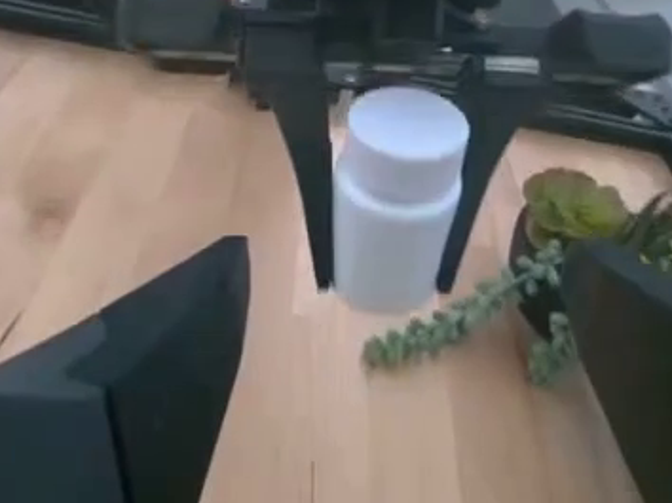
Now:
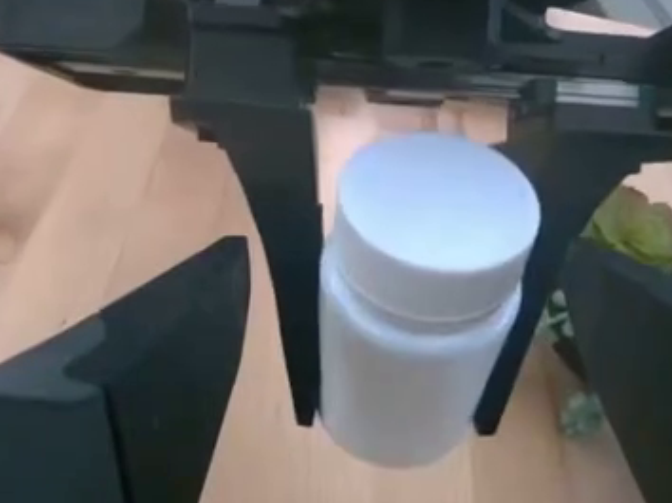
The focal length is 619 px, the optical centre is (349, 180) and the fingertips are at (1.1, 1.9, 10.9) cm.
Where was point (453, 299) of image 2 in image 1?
[419, 172]
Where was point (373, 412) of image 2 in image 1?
[368, 270]
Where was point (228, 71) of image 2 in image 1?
[269, 47]
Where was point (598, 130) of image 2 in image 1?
[513, 85]
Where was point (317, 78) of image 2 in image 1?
[325, 60]
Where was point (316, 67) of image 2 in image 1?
[324, 52]
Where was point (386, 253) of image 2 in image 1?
[377, 150]
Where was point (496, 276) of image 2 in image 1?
[443, 163]
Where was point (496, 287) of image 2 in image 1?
[444, 172]
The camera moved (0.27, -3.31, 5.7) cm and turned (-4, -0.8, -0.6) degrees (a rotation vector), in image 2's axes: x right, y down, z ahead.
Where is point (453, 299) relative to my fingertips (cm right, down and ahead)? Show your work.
Same point in image 1: (419, 172)
Lens distortion: small
With the camera's turn undone = (419, 172) rotated by (4, 0.8, 0.6) degrees = (428, 129)
Parallax in y = 129 − 299 = -170 px
Pixels from centre = 129 − 180 = -51 px
Depth = (focal length × move down − pixels from centre × move ahead) ÷ parallax = (619 × (-3.31) − (-51) × 5.7) ÷ (-170) = (-2048.89 − (-290.7)) ÷ (-170) = -1758.19 ÷ (-170) = 10.3 cm
Right of the camera = (x − centre x) × depth ÷ focal length = (453 − 349) × 10.3 ÷ 619 = 1.7 cm
Down from the camera = (y − centre y) × depth ÷ focal length = (299 − 180) × 10.3 ÷ 619 = 2.0 cm
Offset = (right, down, depth) − fingertips = (1.7, 2.0, 10.3) − (1.1, 1.9, 10.9) = (0.6, 0.1, -0.6) cm
Would closing now pinch that exact spot? yes
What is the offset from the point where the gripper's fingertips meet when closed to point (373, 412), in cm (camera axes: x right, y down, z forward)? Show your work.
Same point in image 1: (368, 270)
Lens distortion: small
With the camera's turn undone = (368, 270) rotated by (4, 0.8, 0.6) degrees = (376, 227)
Parallax in y = 227 − 412 = -185 px
Pixels from centre = 227 − 180 = 47 px
Depth = (focal length × move down − pixels from centre × move ahead) ÷ parallax = (619 × (-3.31) − 47 × 5.7) ÷ (-185) = (-2048.89 − 267.9) ÷ (-185) = -2316.79 ÷ (-185) = 12.5 cm
Right of the camera = (x − centre x) × depth ÷ focal length = (373 − 349) × 12.5 ÷ 619 = 0.5 cm
Down from the camera = (y − centre y) × depth ÷ focal length = (412 − 180) × 12.5 ÷ 619 = 4.7 cm
Offset = (right, down, depth) − fingertips = (0.5, 4.7, 12.5) − (1.1, 1.9, 10.9) = (-0.6, 2.8, 1.6) cm
Would closing now pinch that exact spot? no
